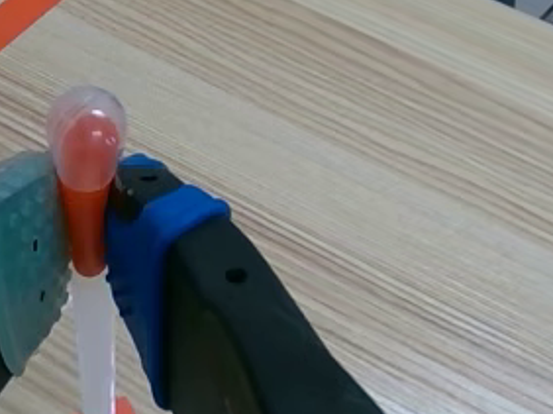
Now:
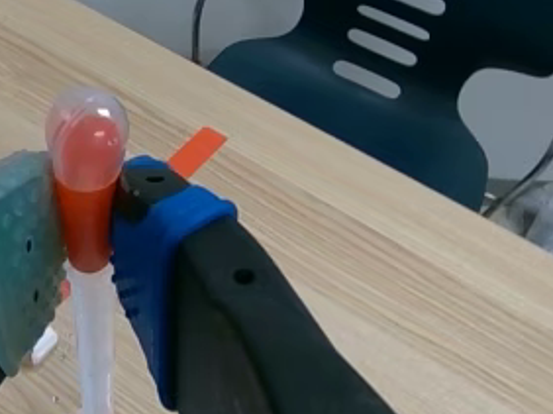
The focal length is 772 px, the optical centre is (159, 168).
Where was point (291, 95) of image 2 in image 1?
out of view
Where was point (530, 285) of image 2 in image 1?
out of view
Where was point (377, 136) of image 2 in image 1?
out of view
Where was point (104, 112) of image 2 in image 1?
moved
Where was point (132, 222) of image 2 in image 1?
on the gripper
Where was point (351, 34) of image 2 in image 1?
out of view
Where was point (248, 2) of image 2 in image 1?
out of view
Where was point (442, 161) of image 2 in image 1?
out of view
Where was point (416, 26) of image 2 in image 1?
out of view
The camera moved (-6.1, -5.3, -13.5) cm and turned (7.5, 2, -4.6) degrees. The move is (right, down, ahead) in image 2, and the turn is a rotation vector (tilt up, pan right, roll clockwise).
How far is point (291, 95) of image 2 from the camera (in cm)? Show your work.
Same point in image 1: out of view, so can't triangulate
Depth ≈ 114.5 cm
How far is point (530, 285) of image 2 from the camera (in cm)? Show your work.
Same point in image 1: out of view, so can't triangulate
Depth ≈ 50.5 cm
